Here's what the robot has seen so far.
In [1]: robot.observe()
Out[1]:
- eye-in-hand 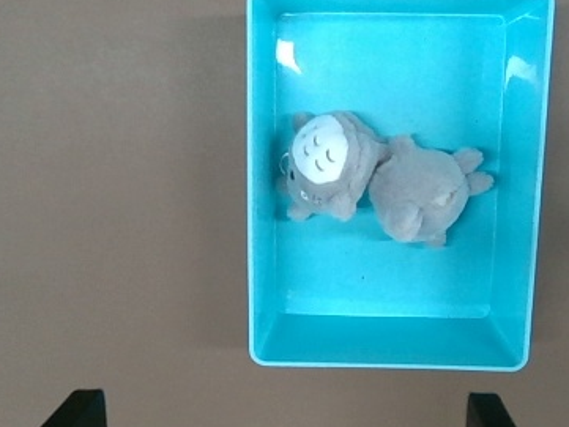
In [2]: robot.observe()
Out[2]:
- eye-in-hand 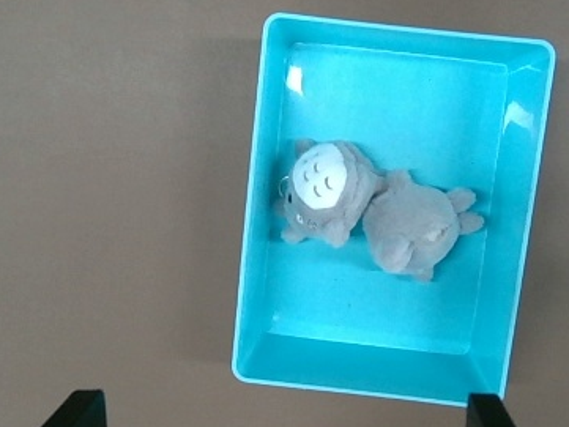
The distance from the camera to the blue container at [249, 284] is 57 centimetres.
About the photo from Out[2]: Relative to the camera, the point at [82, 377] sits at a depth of 67 centimetres.
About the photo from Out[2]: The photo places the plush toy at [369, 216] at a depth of 56 centimetres.
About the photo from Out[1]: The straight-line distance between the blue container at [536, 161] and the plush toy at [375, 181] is 14 centimetres.
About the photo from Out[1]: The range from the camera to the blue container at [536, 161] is 49 centimetres.
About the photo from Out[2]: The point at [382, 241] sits 55 centimetres from the camera.
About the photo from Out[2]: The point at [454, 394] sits 55 centimetres from the camera.
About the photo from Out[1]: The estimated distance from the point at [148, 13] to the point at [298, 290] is 31 centimetres.
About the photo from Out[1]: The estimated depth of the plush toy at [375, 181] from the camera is 55 centimetres.
